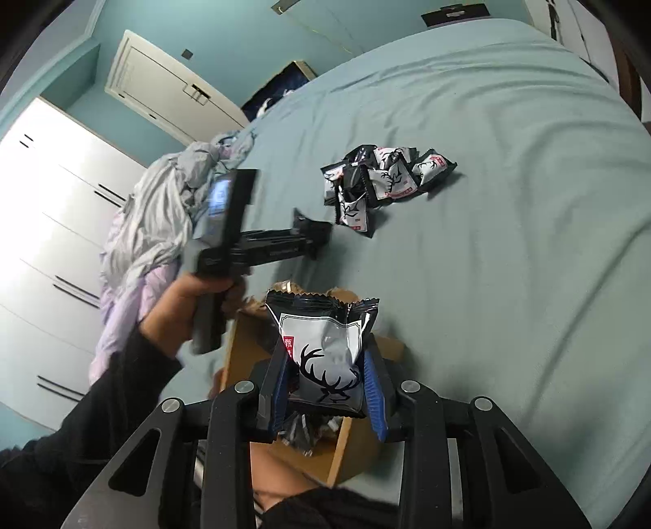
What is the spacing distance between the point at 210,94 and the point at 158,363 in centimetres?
243.9

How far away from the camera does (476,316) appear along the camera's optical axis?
0.635 ft

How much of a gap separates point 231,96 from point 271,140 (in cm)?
168.4

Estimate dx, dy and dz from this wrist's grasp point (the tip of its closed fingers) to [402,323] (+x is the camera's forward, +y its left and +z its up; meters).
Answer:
(0.109, -0.075, -0.010)

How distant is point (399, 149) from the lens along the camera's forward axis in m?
0.296

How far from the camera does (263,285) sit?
0.400 meters

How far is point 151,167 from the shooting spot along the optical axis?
830mm

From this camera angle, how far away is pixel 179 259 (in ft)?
2.491

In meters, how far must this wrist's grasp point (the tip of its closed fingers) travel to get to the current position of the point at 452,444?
0.148

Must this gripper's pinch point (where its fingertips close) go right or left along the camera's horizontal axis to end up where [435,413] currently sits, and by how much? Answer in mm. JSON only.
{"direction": "right", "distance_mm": 32}

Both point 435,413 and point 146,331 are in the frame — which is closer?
point 435,413

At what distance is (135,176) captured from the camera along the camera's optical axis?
141.9 cm

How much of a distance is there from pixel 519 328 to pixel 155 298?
850 millimetres

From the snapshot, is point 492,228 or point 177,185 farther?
point 177,185

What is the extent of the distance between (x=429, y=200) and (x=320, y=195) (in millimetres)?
190

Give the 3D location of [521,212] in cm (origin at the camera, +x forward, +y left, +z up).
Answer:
(19.1, -19.8, 6.5)

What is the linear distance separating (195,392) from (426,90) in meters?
0.731

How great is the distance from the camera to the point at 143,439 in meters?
0.048

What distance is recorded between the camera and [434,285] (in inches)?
9.09

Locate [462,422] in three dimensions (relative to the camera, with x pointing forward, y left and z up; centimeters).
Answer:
(6.2, -4.4, -4.7)

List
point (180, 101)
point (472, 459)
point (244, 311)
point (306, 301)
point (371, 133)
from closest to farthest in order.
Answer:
point (472, 459), point (306, 301), point (244, 311), point (371, 133), point (180, 101)

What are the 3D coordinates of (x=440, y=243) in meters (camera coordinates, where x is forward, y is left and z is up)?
(0.243, -0.121, 0.035)

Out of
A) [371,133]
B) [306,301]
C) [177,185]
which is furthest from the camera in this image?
[177,185]

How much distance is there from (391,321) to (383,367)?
6.42 inches

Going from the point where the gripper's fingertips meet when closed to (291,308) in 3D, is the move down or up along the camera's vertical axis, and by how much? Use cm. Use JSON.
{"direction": "up", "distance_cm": 2.1}

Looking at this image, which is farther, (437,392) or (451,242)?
(451,242)

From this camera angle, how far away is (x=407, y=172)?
0.275 m
